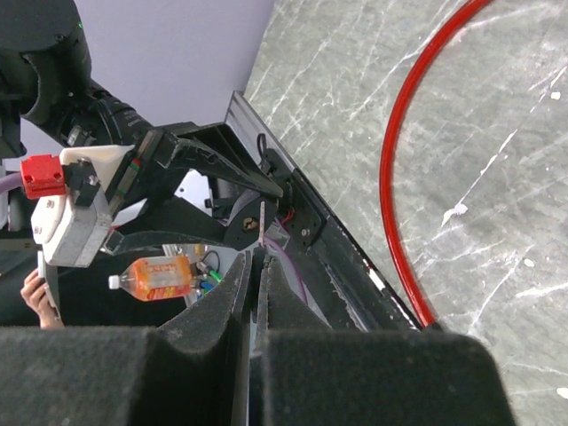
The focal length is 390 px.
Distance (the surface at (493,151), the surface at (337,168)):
21.8 centimeters
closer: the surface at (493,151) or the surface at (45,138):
The surface at (493,151)
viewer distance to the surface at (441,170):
41.2 centimeters
